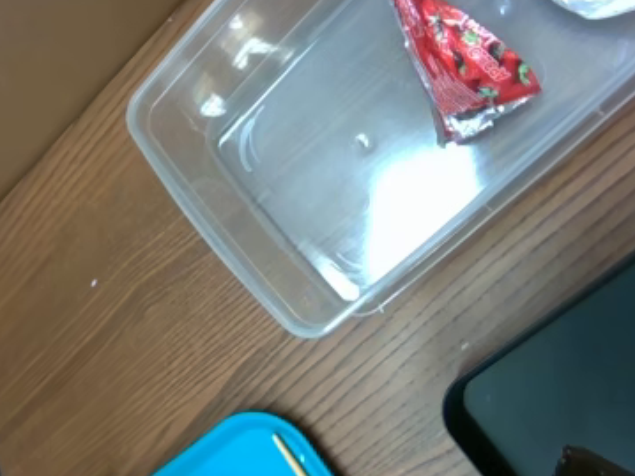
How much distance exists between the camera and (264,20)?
1.274 ft

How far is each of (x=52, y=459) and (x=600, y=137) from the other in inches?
19.31

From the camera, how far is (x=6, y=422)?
488 mm

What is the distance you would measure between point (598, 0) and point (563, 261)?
6.12 inches

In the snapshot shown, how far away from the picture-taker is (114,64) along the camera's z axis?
460mm

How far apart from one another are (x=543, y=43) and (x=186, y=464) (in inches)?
15.46

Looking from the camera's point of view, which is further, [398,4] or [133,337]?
[133,337]

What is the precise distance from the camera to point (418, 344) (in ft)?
1.308

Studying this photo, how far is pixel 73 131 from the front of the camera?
481 mm

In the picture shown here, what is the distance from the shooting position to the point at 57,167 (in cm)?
48.5

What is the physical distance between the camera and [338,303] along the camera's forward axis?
41.0cm

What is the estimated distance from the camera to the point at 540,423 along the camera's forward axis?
0.373 metres

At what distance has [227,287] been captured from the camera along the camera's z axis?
0.439 meters

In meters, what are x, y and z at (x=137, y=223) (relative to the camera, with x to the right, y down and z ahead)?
(-0.148, -0.012, 0.462)

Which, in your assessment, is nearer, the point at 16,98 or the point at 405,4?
the point at 405,4

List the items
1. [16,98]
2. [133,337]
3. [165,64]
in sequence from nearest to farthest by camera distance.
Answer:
[165,64] → [16,98] → [133,337]

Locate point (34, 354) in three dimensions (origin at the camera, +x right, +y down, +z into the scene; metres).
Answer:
(-0.250, 0.103, 0.483)

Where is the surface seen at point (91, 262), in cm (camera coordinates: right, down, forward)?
(-19.2, 2.1, 47.2)

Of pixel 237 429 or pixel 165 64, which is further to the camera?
pixel 237 429

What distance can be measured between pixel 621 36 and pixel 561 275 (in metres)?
0.151

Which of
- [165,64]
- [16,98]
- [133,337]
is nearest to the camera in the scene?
[165,64]

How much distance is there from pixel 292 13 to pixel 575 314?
10.86 inches

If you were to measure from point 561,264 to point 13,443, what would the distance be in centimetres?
47.1
